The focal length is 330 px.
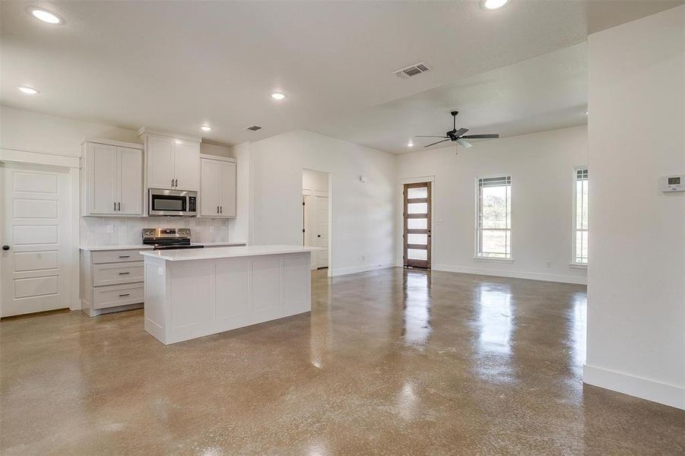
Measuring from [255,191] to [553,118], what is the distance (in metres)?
5.68

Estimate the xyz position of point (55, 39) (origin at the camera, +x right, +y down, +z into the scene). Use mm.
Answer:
(-2307, -1517, 2680)

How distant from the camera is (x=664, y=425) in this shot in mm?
2037

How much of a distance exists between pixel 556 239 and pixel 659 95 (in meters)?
5.37

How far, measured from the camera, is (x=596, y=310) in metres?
2.52

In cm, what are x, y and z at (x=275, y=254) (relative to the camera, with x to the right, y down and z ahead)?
(-81, 32, 406)

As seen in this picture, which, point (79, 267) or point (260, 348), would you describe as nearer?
point (260, 348)

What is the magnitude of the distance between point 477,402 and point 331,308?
2749mm

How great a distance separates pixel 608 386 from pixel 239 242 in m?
5.27

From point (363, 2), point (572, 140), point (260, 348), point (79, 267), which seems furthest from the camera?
point (572, 140)

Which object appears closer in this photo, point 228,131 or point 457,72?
point 457,72

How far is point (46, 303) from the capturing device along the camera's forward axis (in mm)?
4578

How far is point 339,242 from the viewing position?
7.85 m

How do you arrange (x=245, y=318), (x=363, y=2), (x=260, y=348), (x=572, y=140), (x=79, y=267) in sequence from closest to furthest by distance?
1. (x=363, y=2)
2. (x=260, y=348)
3. (x=245, y=318)
4. (x=79, y=267)
5. (x=572, y=140)

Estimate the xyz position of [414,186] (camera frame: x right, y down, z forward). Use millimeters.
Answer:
(2001, -1148, 9250)

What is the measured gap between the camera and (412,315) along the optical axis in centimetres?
445

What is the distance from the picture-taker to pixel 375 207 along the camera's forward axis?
8883 mm

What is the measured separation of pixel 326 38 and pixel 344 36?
0.14 meters

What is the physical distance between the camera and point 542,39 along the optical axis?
2676mm

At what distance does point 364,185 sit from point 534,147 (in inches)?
153

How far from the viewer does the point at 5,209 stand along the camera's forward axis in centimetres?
427

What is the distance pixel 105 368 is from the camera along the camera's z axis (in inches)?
111

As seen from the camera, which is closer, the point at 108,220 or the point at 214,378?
the point at 214,378
